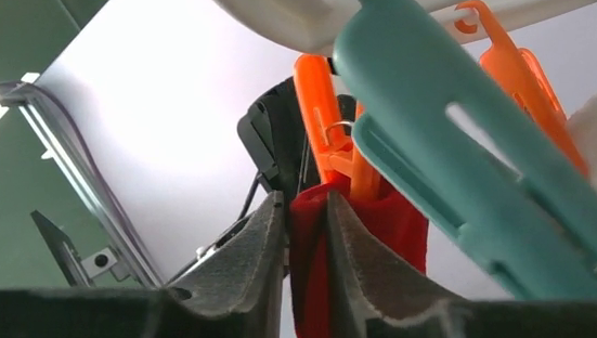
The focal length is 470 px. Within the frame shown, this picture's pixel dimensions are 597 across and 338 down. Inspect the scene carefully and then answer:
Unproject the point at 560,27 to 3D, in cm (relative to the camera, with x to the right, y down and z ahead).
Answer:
(34.8, -18.8, 59.9)

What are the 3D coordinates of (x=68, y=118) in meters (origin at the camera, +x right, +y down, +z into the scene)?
(-0.431, -0.095, 0.883)

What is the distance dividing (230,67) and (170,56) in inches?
4.42

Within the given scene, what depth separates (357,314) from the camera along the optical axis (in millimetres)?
62

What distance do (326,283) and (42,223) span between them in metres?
0.77

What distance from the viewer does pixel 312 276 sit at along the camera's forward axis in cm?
13.0

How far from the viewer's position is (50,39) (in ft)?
6.42

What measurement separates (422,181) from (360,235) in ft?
0.06

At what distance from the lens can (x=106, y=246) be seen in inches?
34.89

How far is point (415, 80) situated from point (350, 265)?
4.0 cm

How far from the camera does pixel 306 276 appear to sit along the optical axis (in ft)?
0.43

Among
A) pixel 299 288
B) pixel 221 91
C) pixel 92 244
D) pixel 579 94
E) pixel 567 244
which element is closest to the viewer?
pixel 567 244

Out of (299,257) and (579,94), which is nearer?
(299,257)

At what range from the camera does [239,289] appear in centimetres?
7.7

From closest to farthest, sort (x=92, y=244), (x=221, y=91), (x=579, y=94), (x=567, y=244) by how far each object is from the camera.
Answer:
1. (x=567, y=244)
2. (x=579, y=94)
3. (x=221, y=91)
4. (x=92, y=244)

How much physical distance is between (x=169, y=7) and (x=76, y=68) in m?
0.23

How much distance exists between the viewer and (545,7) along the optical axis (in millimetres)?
160

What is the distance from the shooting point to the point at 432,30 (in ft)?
0.32

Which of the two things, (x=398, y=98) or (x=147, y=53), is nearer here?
(x=398, y=98)

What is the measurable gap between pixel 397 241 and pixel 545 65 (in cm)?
59.0

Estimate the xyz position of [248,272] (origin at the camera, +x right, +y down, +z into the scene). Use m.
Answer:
(-0.009, 0.019, 0.085)

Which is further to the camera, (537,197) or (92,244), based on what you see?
(92,244)

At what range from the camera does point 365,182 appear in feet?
0.45
